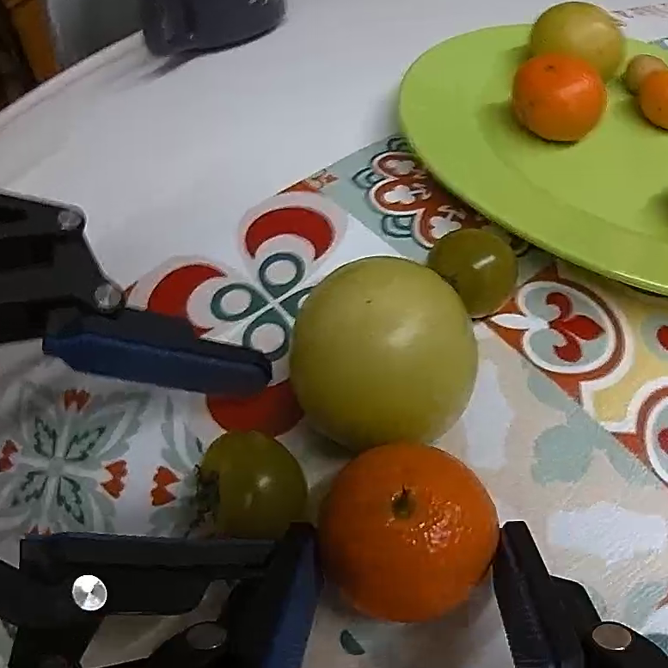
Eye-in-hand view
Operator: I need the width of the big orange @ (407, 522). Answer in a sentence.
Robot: I'd estimate 1.4 in.
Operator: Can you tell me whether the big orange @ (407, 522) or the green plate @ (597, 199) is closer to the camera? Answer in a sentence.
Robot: The big orange is in front.
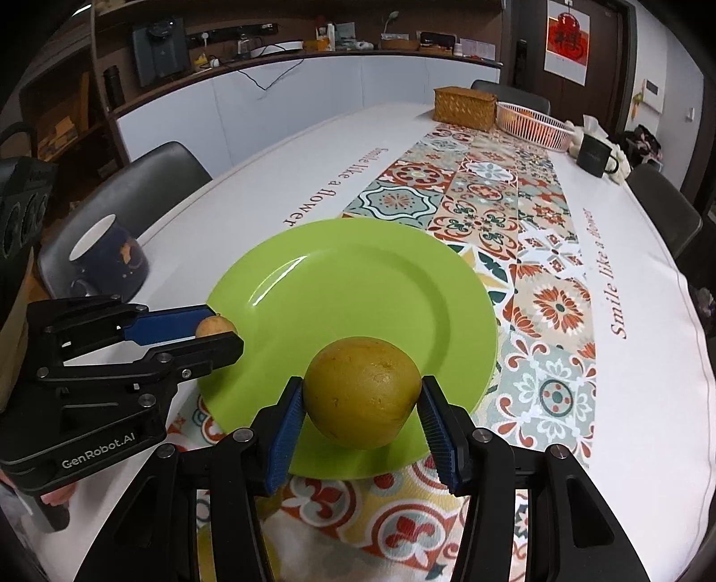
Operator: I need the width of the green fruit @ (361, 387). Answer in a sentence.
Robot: I'd estimate 1.6 in.
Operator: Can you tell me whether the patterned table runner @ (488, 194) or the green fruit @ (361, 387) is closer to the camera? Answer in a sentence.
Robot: The green fruit is in front.
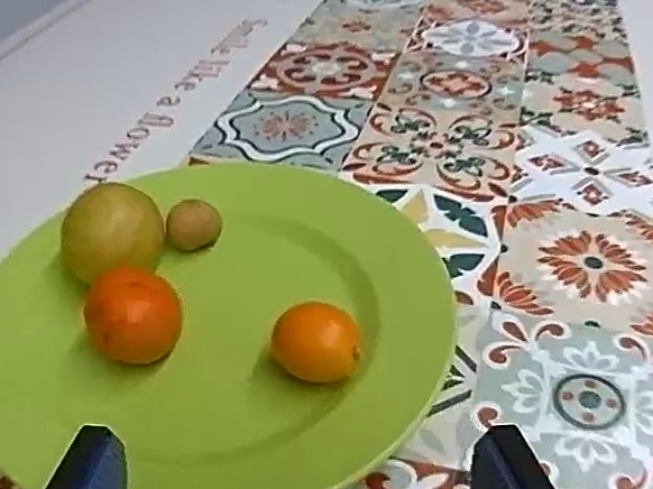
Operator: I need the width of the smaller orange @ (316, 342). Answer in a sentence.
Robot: I'd estimate 1.4 in.
